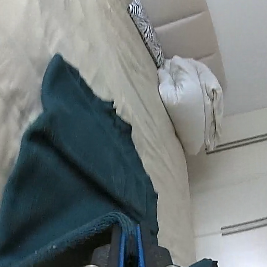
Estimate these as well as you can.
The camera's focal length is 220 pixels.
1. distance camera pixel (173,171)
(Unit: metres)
1.053m
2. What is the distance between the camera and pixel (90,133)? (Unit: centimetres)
36.4cm
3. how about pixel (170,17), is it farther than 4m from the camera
No
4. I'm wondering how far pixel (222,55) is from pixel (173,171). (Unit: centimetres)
155.2cm
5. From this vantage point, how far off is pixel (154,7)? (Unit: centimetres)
159.9cm
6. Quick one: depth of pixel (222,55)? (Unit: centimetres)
201.3cm
